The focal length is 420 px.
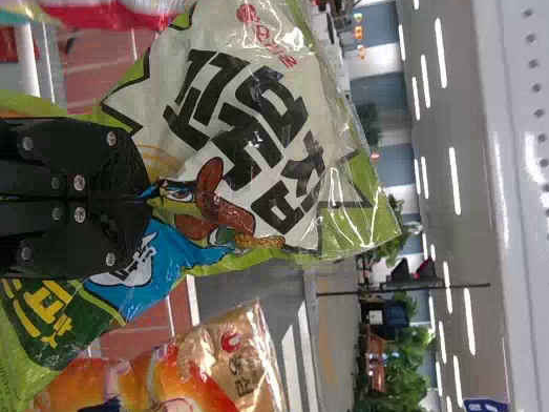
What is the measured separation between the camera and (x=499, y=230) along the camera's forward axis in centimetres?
26.1

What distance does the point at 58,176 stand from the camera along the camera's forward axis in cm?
12.5

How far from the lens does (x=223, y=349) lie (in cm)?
27.4

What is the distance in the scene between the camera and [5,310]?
0.554ft

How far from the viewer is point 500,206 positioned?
0.260 m

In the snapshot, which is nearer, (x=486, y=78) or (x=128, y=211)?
(x=128, y=211)

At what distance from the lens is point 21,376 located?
6.91 inches

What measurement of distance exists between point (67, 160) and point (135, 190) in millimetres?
33

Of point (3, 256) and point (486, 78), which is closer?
point (3, 256)

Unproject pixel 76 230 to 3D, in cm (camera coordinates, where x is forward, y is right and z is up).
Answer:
(13.4, -6.3, -0.8)

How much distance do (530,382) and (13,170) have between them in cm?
30.6

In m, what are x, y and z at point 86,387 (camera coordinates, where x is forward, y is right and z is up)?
(0.271, -0.120, -0.116)

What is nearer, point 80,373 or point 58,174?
point 58,174

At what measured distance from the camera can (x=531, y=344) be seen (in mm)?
261

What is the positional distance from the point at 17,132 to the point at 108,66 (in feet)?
0.817

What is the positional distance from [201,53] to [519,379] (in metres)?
0.276

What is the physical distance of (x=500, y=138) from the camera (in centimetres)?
25.7
